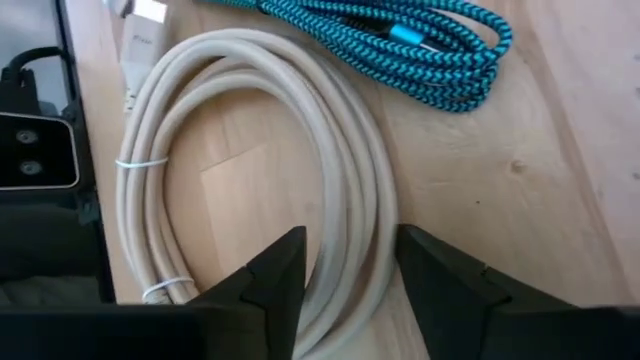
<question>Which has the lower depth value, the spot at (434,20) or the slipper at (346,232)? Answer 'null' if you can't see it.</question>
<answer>null</answer>
<question>Along the viewing direction, how far away is the spot at (297,155)? Use cm.</question>
<answer>12.6 cm</answer>
<question>Give a pixel on a coil, and its distance along the optical axis in cm. Answer 'null' if you can't see it.</question>
<answer>(345,170), 10.6 cm</answer>
<question>Check whether the distance from the camera to the spot at (607,54) is below 20 cm. True or false?</question>
<answer>true</answer>
